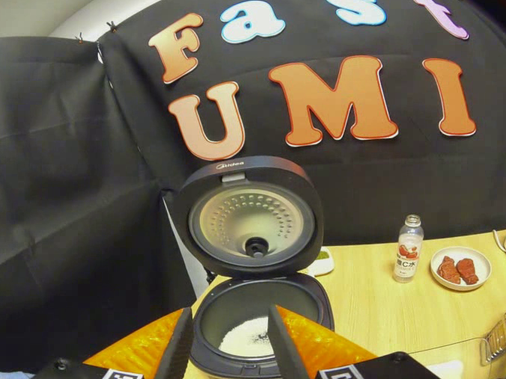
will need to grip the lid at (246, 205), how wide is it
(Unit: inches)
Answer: Best guess: 9.1 inches.
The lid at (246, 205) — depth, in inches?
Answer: 14.2 inches or so.
